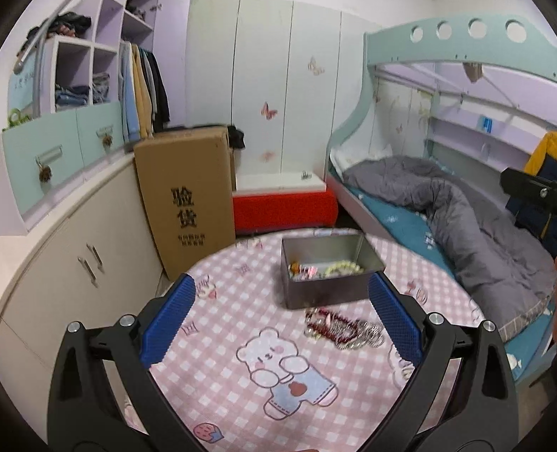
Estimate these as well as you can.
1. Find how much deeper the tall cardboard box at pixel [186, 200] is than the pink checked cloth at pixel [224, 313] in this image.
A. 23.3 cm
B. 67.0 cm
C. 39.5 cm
B
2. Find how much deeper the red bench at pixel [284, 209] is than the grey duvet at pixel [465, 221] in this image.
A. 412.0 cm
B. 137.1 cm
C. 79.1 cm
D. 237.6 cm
C
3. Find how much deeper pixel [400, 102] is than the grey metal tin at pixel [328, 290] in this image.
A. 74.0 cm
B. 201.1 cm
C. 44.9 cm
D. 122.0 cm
D
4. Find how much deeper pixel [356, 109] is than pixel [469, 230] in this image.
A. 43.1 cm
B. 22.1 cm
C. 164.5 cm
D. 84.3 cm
D
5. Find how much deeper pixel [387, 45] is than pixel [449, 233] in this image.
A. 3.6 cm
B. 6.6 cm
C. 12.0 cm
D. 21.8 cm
D
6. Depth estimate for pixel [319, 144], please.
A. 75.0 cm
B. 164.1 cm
B
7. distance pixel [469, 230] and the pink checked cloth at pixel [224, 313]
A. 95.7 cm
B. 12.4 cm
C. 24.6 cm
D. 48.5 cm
A
